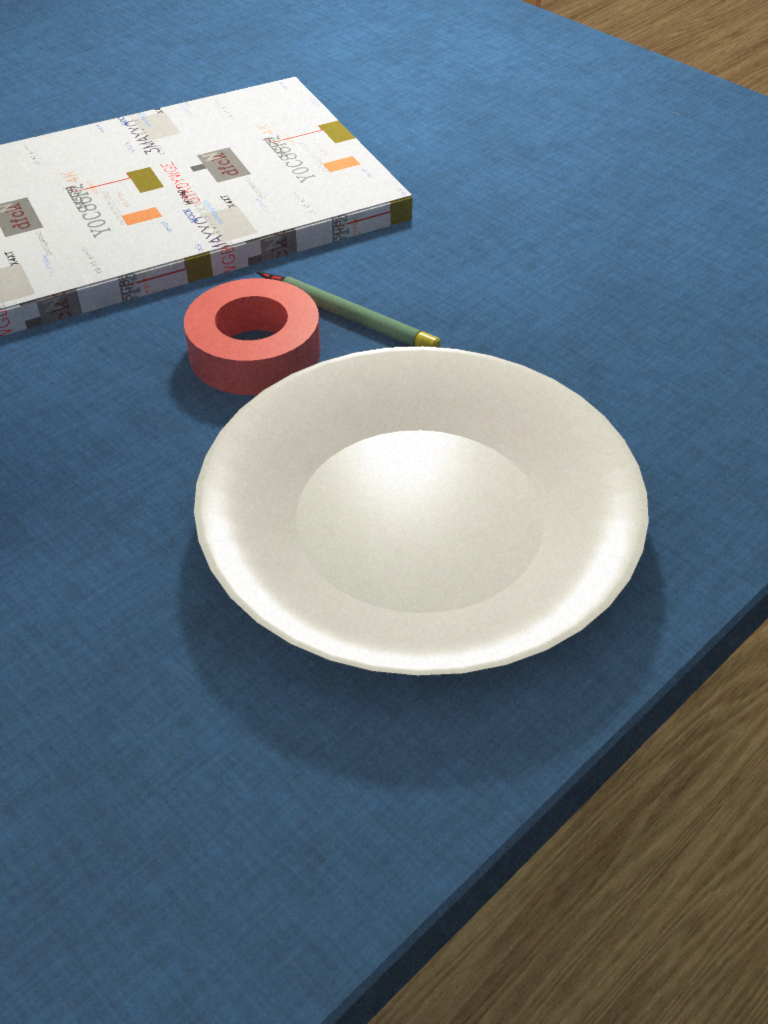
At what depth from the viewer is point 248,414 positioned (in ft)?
1.45

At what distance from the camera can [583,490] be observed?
422 millimetres

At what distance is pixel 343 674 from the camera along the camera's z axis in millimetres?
378

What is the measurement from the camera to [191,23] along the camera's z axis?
0.73 meters

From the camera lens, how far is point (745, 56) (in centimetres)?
234.3

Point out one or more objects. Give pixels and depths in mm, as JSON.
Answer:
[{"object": "pen", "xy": [362, 314], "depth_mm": 504}]

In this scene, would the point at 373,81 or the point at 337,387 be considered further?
the point at 373,81

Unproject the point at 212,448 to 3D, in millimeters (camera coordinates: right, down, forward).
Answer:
(-66, -25, 427)

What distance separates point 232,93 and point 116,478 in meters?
0.30

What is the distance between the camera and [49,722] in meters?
0.36

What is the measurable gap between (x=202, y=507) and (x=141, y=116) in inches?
12.34

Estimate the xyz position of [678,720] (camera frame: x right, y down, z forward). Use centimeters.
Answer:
(32.7, 23.1, 122.5)

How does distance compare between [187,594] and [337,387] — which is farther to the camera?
[337,387]

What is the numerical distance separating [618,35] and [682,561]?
2301 mm

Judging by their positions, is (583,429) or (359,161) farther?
(359,161)

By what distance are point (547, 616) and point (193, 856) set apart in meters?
0.14

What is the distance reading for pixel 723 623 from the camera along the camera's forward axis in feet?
1.29

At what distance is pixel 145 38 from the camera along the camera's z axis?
718mm
